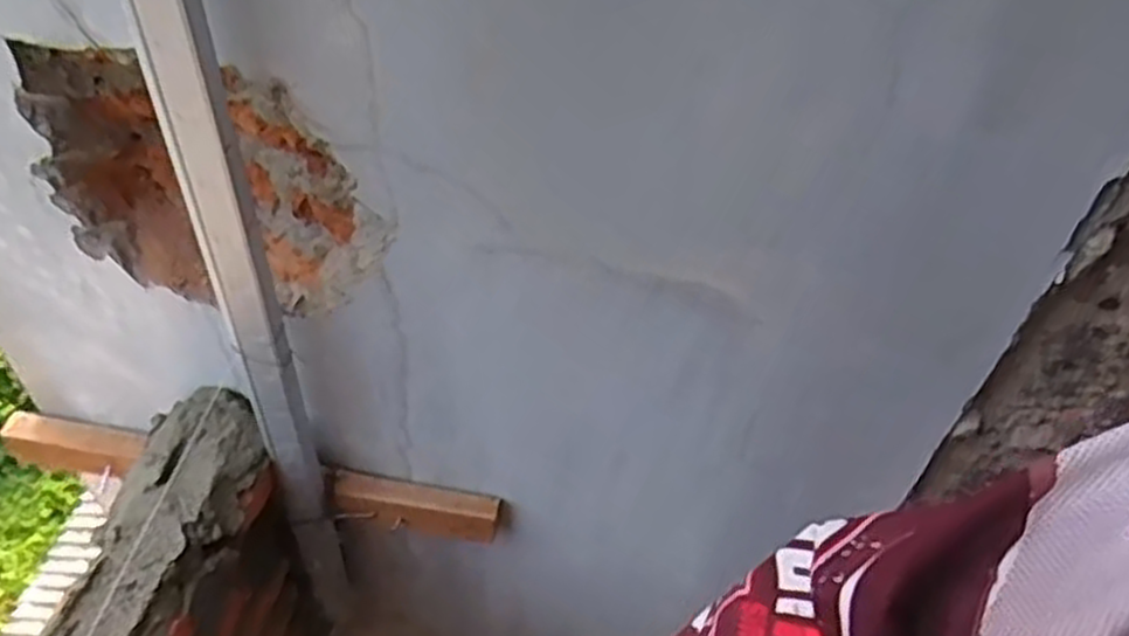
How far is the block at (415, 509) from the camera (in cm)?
90.9
